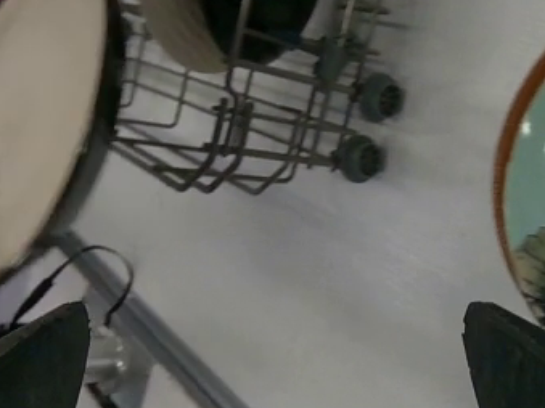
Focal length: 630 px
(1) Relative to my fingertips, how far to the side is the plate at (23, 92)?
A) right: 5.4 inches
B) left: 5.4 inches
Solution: B) left: 5.4 inches
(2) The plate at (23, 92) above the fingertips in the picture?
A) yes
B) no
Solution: A) yes
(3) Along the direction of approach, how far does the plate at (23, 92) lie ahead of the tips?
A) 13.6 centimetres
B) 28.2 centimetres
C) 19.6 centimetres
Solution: C) 19.6 centimetres
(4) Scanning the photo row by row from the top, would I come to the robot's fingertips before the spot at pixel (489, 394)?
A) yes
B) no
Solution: A) yes
